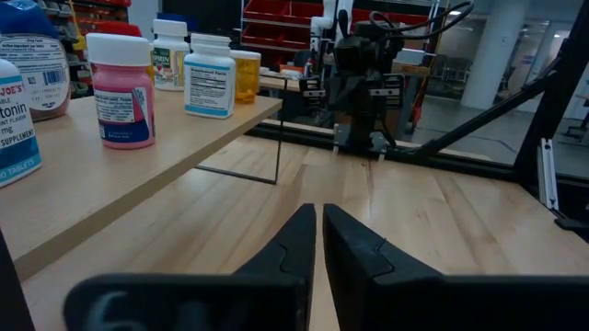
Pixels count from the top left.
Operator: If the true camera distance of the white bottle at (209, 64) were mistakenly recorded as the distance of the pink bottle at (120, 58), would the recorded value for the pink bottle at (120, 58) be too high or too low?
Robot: Too high
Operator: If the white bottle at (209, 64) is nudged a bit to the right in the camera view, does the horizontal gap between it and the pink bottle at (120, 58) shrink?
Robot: No
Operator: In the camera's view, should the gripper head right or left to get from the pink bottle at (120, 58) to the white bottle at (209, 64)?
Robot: Right
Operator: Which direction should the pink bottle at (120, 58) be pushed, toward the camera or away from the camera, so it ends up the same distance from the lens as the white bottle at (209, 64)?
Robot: Away from the camera
